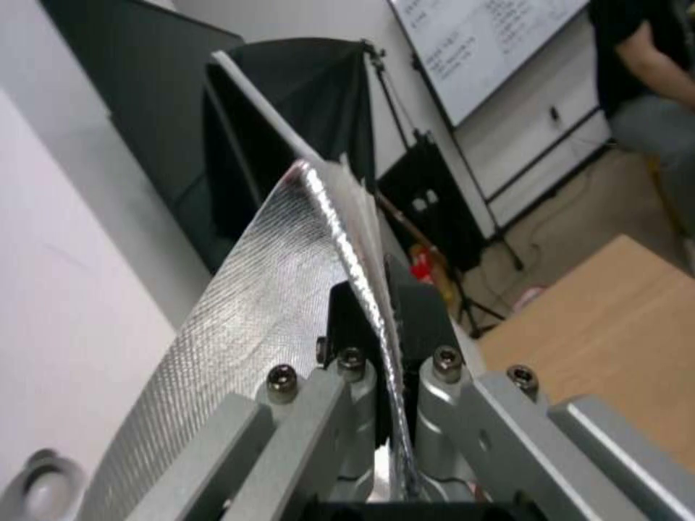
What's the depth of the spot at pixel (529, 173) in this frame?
228 cm.
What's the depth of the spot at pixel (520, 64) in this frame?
216 cm.
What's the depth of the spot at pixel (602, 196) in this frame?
236 cm.
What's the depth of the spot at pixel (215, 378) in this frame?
16 cm.
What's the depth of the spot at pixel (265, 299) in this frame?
16 cm.
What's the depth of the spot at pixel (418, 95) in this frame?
239 cm.
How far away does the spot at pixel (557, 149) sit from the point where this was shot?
219 cm.
